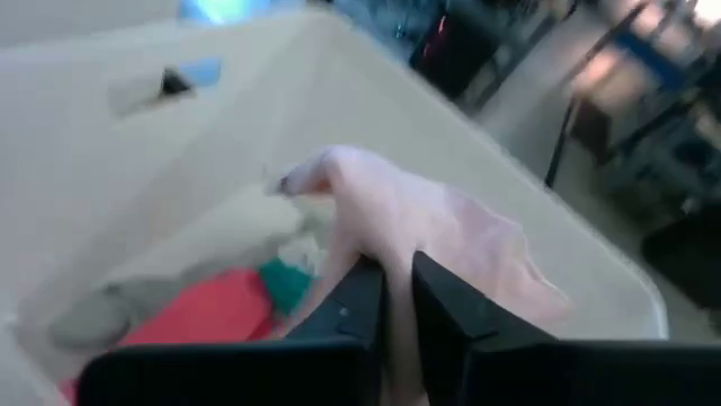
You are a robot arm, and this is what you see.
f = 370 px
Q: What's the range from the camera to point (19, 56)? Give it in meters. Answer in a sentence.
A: Point (19, 56) has a depth from the camera of 0.156 m.
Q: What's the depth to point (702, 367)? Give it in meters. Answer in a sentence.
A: In this image, the depth of point (702, 367) is roughly 0.036 m.
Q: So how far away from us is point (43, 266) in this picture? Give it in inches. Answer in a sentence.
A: Point (43, 266) is at a depth of 9.5 in.
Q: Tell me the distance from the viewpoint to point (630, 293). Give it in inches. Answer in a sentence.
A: Seen from the camera, point (630, 293) lies at a depth of 11.3 in.
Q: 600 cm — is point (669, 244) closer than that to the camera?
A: yes
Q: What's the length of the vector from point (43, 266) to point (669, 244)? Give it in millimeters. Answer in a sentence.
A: As the crow flies, point (43, 266) to point (669, 244) is 3377 mm.
